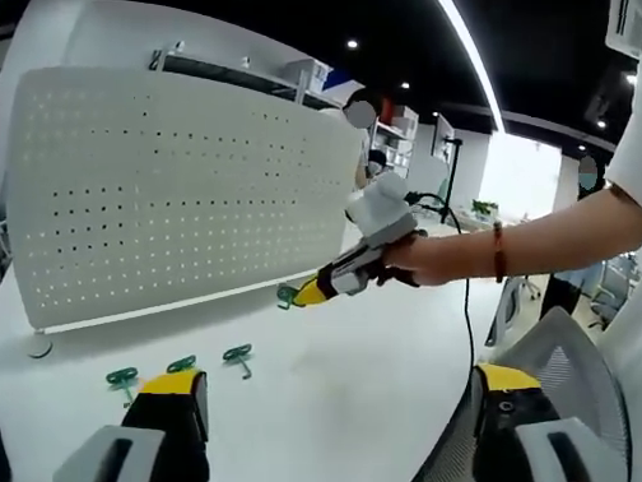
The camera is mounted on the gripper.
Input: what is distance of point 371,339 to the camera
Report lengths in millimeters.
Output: 424
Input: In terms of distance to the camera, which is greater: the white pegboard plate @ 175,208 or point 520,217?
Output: point 520,217
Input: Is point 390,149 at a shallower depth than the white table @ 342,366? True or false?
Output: false
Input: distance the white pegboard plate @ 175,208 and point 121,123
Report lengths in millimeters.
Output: 156
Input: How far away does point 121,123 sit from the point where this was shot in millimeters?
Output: 259
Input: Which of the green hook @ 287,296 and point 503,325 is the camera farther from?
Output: point 503,325
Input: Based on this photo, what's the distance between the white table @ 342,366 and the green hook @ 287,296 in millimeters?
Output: 127
